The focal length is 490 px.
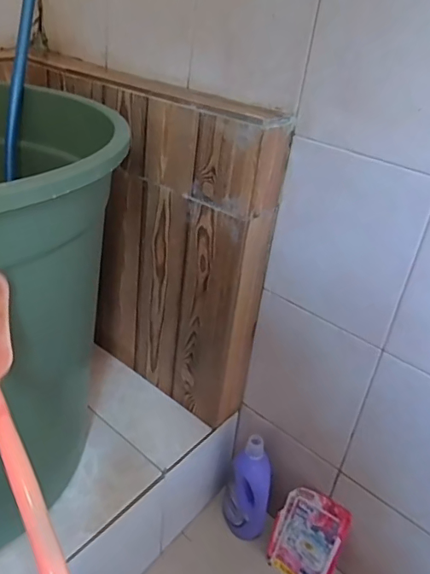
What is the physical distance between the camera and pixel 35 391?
0.536 meters

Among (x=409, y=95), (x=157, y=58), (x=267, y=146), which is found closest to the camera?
(x=409, y=95)

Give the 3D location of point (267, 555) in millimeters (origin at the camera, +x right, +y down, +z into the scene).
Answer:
(89, 460, 891)

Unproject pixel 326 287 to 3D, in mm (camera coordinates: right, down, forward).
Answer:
(158, -2, 705)

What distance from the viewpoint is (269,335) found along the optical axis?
0.810 metres

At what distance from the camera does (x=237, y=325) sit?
2.496ft

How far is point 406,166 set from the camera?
563 millimetres

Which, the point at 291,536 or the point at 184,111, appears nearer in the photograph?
the point at 184,111

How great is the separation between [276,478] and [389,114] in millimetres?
642

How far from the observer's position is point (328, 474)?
0.832m

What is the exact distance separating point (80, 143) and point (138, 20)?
0.882ft

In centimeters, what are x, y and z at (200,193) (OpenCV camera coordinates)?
(-2.1, -13.5, 68.4)

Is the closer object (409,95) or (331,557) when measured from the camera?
(409,95)

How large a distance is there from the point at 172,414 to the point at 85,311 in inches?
12.69

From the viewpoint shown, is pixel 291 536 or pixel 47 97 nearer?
pixel 47 97

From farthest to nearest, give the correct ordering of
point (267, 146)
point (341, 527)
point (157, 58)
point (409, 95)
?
1. point (341, 527)
2. point (157, 58)
3. point (267, 146)
4. point (409, 95)

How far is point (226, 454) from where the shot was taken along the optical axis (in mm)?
938

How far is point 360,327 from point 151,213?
0.357 meters

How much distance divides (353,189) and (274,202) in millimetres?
118

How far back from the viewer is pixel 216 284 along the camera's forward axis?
731 mm

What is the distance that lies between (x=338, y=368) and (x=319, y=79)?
41.2cm

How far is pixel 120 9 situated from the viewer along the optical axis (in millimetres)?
755

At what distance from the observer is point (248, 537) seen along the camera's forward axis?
906 millimetres
